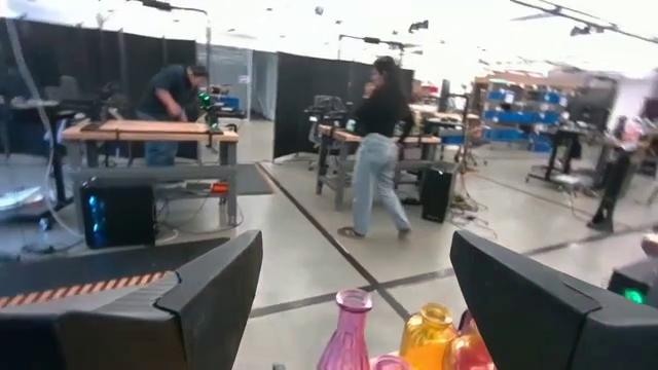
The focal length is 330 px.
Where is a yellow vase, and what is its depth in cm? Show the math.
Pixel: (430, 332)
Edges: (404, 328), (448, 345)
Span in the image = √((448 − 404)² + (345 − 328)²) = 47 px
Real span ≈ 5.0 cm
Distance = focal length × real span ÷ span in the image = 330 × 5.0 ÷ 47 = 35.1 cm
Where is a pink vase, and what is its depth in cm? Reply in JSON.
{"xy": [345, 350], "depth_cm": 29.9}
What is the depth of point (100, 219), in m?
2.42
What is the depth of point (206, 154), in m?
3.49
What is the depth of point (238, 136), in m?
2.88
